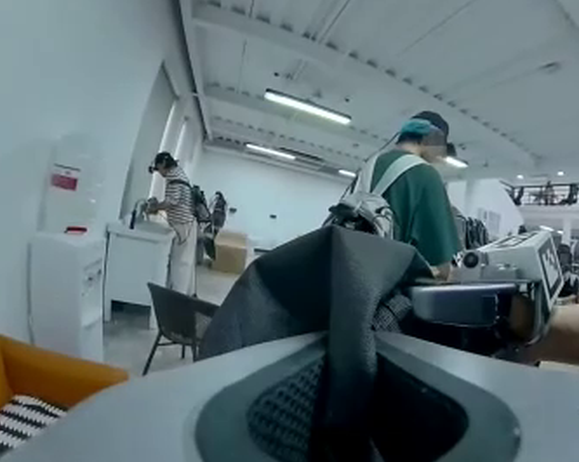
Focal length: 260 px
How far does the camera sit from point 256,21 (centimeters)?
It's roughly 205.5 centimeters from the lens.
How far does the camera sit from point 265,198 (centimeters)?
It's roughly 492.3 centimeters from the lens.
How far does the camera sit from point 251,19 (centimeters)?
It's roughly 204.2 centimeters from the lens.
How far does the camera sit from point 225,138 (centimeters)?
It's roughly 471.4 centimeters from the lens.
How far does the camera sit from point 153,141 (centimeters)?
It's roughly 331.7 centimeters from the lens.
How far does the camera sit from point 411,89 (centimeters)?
It's roughly 250.4 centimeters from the lens.
